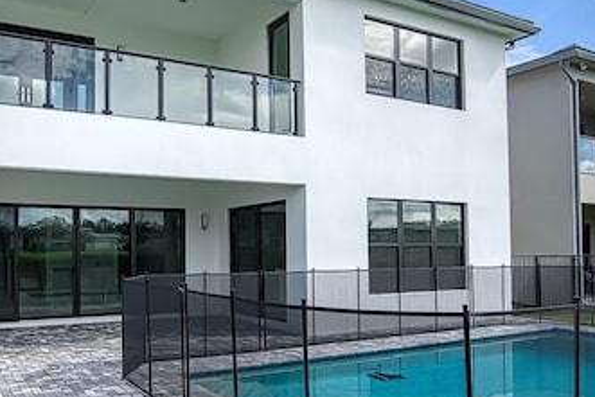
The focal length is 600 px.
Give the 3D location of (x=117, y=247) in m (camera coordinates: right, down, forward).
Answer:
(-3.98, 1.07, 13.02)

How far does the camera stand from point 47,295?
39.5 feet

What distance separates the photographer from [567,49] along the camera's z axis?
16367mm

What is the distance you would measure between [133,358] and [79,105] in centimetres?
407

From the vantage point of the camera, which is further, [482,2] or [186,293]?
[482,2]

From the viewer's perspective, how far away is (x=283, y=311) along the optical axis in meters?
9.83

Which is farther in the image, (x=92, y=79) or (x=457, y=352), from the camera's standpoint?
(x=92, y=79)

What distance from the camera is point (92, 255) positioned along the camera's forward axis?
12658 millimetres

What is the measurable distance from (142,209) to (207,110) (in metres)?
3.77

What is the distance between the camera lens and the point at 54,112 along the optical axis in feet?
29.5

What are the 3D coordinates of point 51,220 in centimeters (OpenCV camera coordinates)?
(-511, 45, 1216)

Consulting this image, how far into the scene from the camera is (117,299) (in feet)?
42.7

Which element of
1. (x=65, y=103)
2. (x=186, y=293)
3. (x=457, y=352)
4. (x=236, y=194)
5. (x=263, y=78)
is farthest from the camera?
(x=236, y=194)

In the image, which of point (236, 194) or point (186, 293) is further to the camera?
point (236, 194)

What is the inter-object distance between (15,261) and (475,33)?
447 inches

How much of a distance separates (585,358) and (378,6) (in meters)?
9.58

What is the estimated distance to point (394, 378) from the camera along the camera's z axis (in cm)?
753

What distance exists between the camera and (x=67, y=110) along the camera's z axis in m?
9.14

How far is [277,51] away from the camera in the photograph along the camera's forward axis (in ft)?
41.5

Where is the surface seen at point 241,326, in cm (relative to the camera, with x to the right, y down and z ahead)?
(-72, 162, 759)

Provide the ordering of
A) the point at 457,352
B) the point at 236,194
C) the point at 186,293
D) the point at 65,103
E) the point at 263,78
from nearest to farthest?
1. the point at 457,352
2. the point at 186,293
3. the point at 65,103
4. the point at 263,78
5. the point at 236,194

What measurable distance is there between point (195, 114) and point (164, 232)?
13.6 ft

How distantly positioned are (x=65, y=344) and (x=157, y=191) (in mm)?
4336
